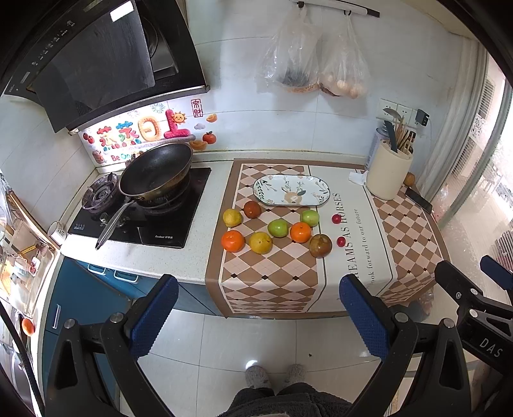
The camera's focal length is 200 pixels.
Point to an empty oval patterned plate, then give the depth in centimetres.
x=291, y=191, 72 centimeters
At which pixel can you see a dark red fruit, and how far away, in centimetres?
x=252, y=208, 62 centimeters
